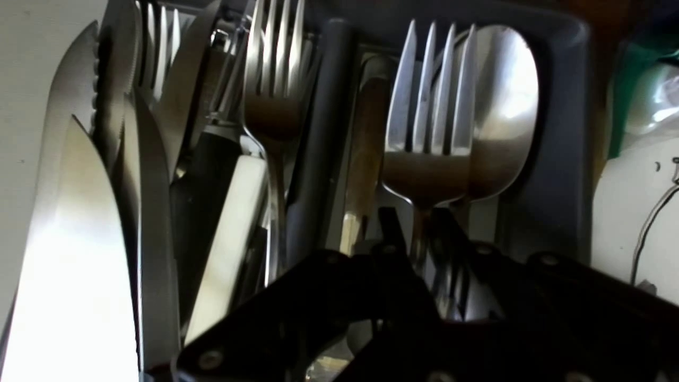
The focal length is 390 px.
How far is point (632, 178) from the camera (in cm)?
21.1
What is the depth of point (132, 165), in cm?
16.5
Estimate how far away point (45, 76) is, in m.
0.20
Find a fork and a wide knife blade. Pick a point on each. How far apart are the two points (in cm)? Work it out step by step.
Fork: pixel (425, 166), depth ≈ 17.5 cm
Wide knife blade: pixel (173, 110), depth ≈ 18.5 cm
Gap in the image plane ≈ 12.1 cm
Depth gap = 18.5 − 17.5 = 1.0 cm
Total distance = √(gap in the image plane² + depth gap²) = √(12.1² + 1.0²) = 12.1 cm
